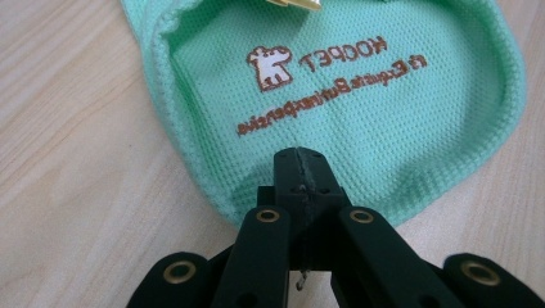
distance from camera to the surface at (x=333, y=199) (cm)?
about 7.6 cm
depth of the surface at (x=202, y=111) relative to the surface at (x=327, y=235), how much more
Measure in cm.
about 4.3 cm
Identify the one closer to the camera: the surface at (x=201, y=217) or the surface at (x=300, y=281).
the surface at (x=300, y=281)
Tell me the distance between the camera and the surface at (x=365, y=119). Measure in cm.
about 12.3 cm
depth from camera for the surface at (x=477, y=250)
Measure in cm.
about 10.9 cm
